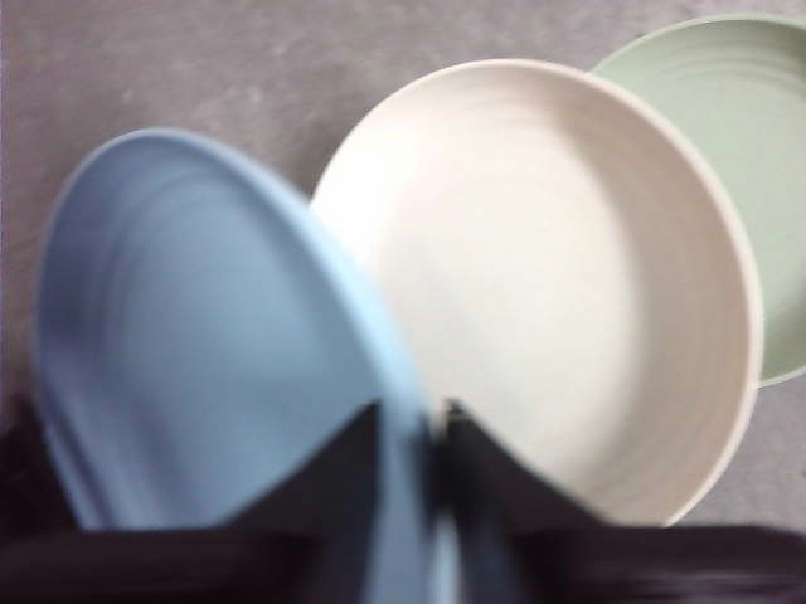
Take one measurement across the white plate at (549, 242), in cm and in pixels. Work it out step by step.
Actual span ≈ 18.5 cm
Edge pixels: (353, 132), (753, 394)
Apparent span = √((753 - 353)² + (394 - 132)²) = 478 px
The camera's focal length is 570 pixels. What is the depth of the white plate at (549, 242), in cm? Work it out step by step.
Depth = focal length × actual span / apparent span = 570 × 18.5 / 478 = 22.1 cm
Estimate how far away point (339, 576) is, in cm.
8.7
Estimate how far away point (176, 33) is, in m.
0.373
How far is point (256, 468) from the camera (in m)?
0.185
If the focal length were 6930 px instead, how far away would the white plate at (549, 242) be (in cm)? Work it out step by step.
Depth = focal length × actual span / apparent span = 6930 × 18.5 / 478 = 268.2 cm
